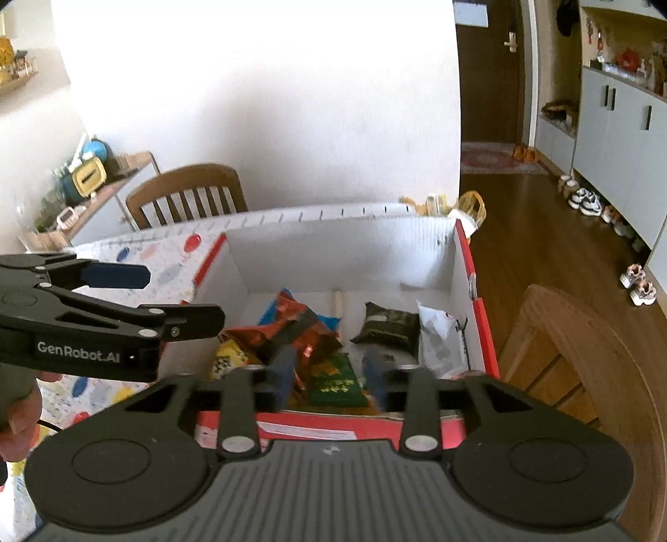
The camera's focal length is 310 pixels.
The camera sees the white cardboard box at <342, 254> at a depth of 36 cm.
A straight line from the green packet at <335, 382> to pixel <119, 121> would be 145 cm long.
The wooden chair at <187, 193> appears at a camera distance of 92 cm.
The green packet at <335, 382> sits 25 cm from the camera.
Depth comparison of pixel <90, 411> and pixel <119, 121>: the farther is pixel <119, 121>.
